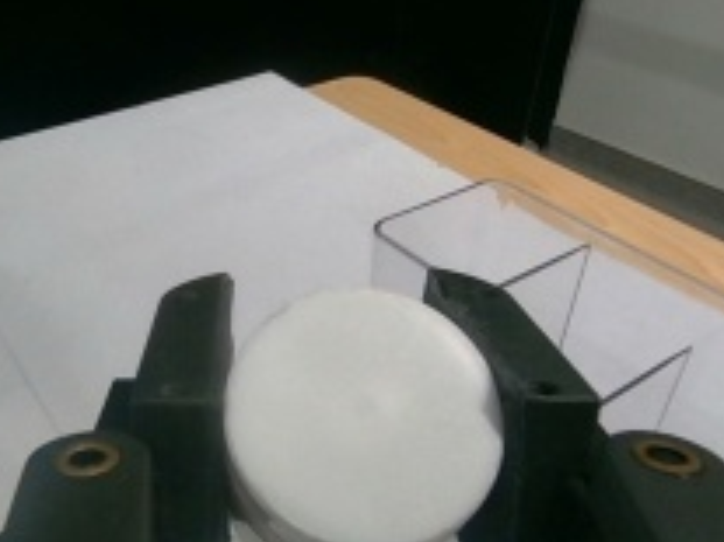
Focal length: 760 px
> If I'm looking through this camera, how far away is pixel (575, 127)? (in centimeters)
Maybe 203.4 centimeters.
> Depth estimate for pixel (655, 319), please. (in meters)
The depth is 0.267 meters.
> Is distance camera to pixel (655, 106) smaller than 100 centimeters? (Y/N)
N
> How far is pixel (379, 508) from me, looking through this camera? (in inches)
The depth is 3.0 inches.
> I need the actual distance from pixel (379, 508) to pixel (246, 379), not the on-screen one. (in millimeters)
Estimated: 19 millimeters.
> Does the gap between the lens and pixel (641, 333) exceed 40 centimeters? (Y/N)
N
